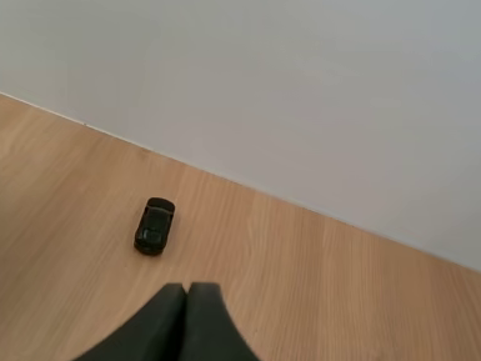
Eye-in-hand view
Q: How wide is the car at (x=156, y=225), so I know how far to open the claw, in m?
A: 0.027 m or so.
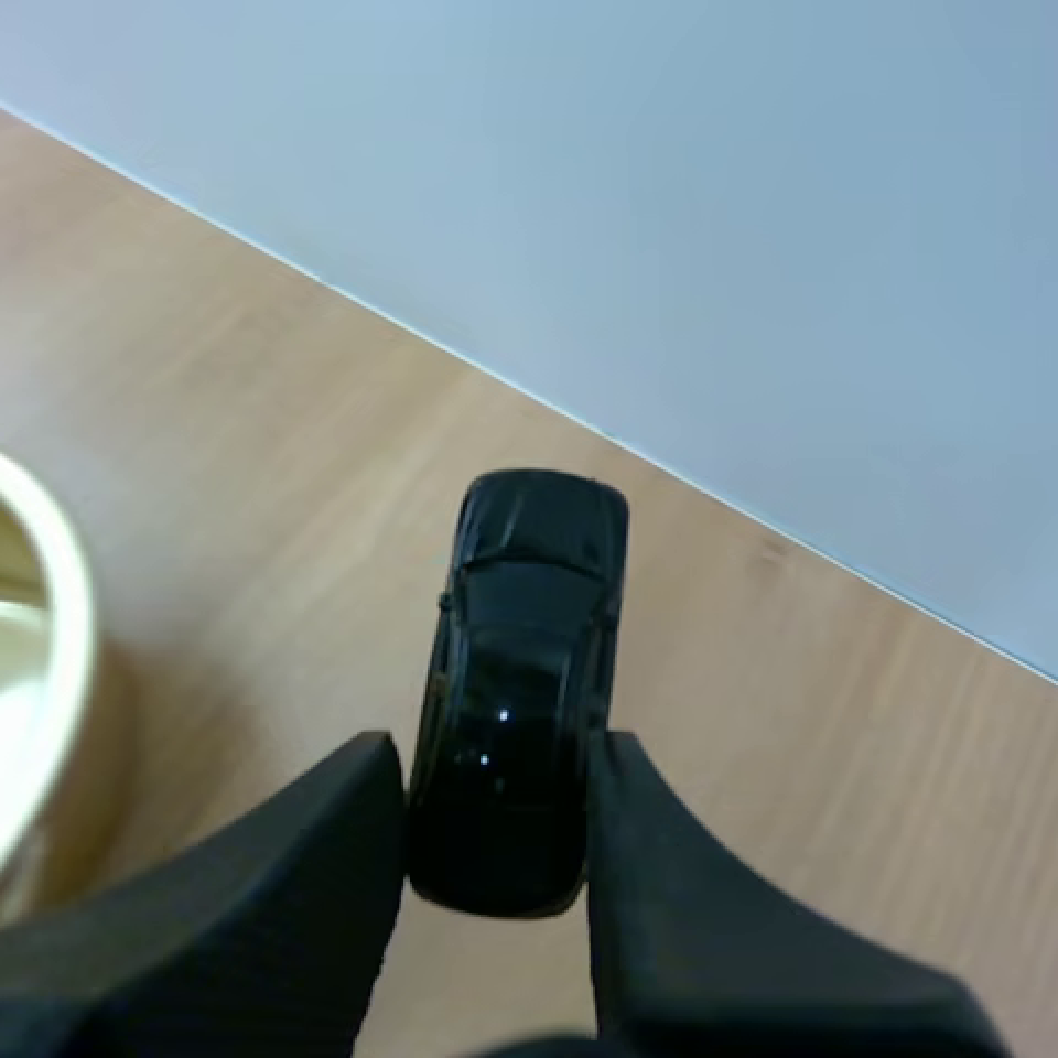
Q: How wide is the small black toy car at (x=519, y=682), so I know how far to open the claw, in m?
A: 0.026 m or so.
